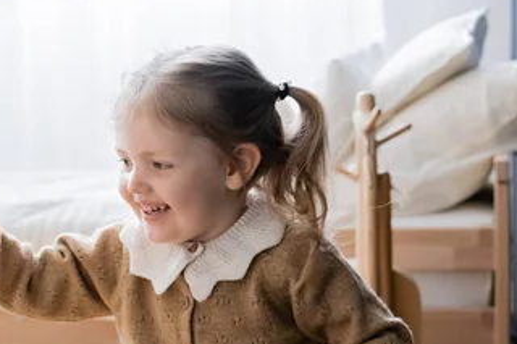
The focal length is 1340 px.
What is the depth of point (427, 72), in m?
2.410
